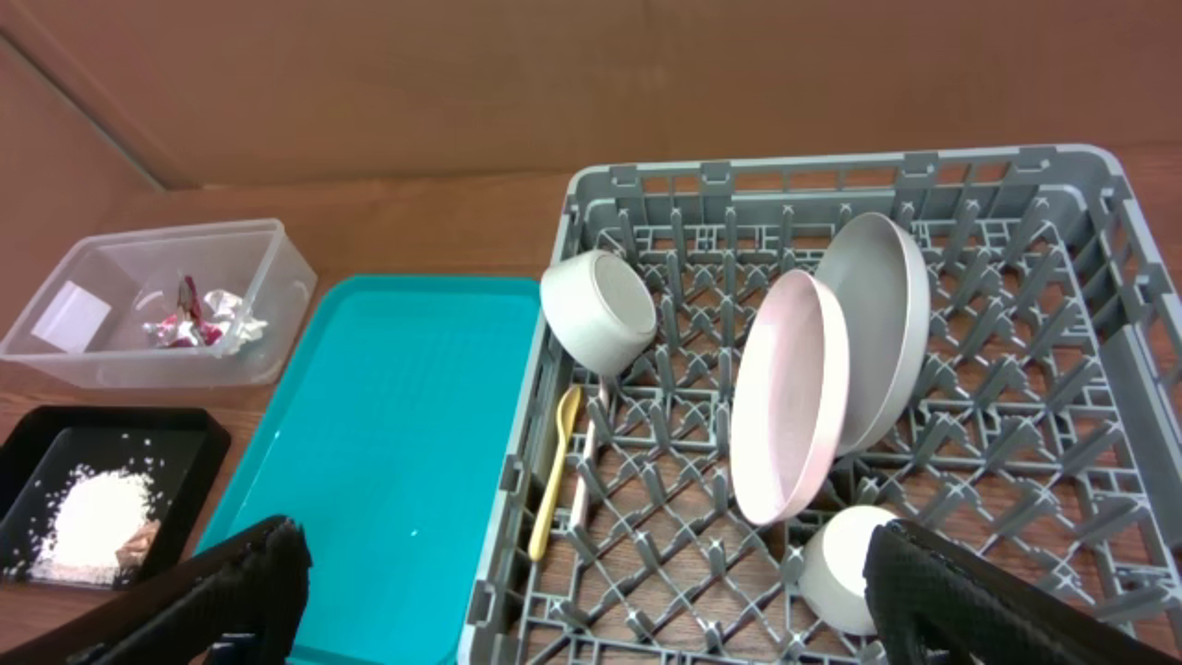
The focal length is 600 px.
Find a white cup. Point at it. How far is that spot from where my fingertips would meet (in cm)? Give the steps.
Where the fingertips would meet: pixel (584, 549), depth ~ 9.5 cm
White cup: pixel (597, 302), depth ~ 50.0 cm
Ahead = object depth - fingertip depth = 50.0 - 9.5 = 40.5 cm
Right of the fingertips ~ 1.0 cm
Down from the fingertips ~ -5.8 cm
Straight-line distance = sqrt(ahead**2 + right**2 + down**2) = sqrt(40.5**2 + 1.0**2 + (-5.8)**2) = 40.9 cm
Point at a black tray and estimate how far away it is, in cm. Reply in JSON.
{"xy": [63, 436], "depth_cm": 71.4}
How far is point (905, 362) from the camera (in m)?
0.360
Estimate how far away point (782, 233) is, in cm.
62.3
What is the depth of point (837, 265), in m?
0.502
